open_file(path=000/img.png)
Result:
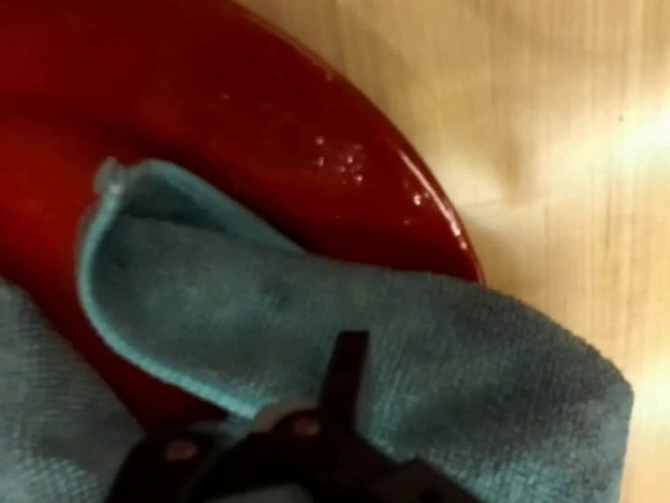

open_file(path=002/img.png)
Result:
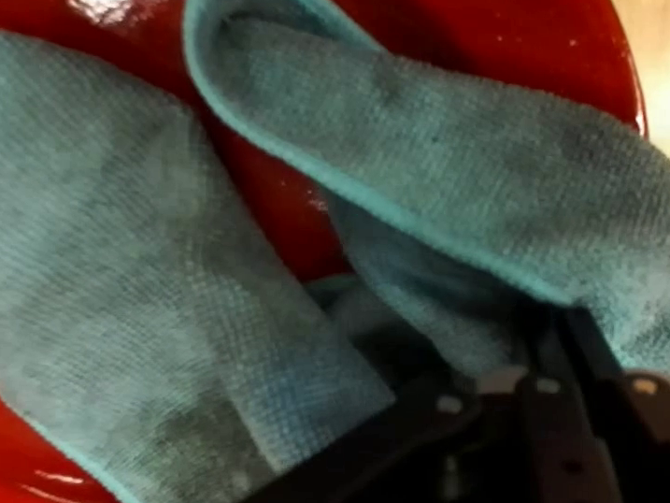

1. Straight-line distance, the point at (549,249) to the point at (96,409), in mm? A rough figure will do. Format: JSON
{"answer_mm": 114}
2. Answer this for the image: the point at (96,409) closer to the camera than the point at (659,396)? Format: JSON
{"answer": false}
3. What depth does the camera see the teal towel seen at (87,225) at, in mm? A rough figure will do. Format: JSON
{"answer_mm": 171}
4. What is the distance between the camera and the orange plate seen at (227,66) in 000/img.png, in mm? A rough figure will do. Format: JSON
{"answer_mm": 158}
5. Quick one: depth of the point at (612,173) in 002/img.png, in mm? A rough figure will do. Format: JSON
{"answer_mm": 155}
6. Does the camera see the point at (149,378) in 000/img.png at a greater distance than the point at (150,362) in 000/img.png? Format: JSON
{"answer": true}
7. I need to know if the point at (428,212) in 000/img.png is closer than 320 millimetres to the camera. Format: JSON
{"answer": true}
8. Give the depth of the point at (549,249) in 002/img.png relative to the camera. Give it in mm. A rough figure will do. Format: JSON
{"answer_mm": 151}
